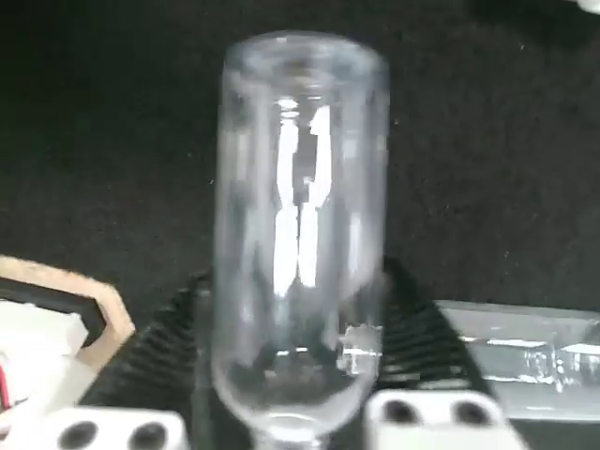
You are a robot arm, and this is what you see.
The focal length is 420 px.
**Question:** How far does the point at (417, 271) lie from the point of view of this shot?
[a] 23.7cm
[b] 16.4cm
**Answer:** [b]

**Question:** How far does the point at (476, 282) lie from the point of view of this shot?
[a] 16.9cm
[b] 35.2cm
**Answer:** [a]

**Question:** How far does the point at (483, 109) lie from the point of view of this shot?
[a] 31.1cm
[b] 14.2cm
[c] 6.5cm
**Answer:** [b]

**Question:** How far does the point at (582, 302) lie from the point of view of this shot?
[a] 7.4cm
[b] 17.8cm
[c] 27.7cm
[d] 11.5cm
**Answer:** [b]

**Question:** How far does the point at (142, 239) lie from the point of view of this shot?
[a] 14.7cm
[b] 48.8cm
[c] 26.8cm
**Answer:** [a]

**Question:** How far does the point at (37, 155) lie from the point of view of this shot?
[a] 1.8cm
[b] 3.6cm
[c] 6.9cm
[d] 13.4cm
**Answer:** [d]

